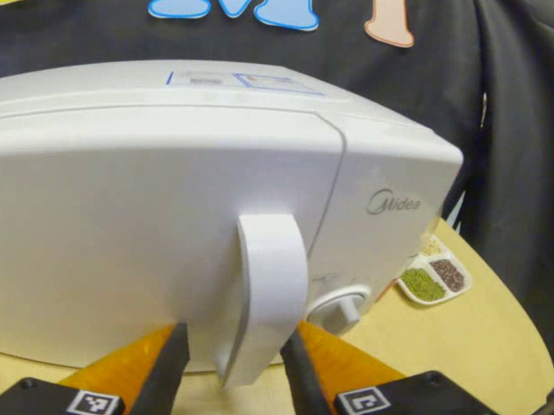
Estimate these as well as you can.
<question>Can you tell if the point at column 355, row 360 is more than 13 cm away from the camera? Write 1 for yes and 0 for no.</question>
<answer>0</answer>
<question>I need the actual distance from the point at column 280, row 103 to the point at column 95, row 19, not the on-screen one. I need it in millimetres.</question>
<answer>511</answer>
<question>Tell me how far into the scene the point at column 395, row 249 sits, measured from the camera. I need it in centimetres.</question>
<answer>14.5</answer>
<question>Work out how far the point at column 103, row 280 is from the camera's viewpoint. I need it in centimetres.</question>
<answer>10.4</answer>
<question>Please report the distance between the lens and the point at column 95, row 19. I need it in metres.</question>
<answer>0.327</answer>
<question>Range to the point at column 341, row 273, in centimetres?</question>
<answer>14.3</answer>
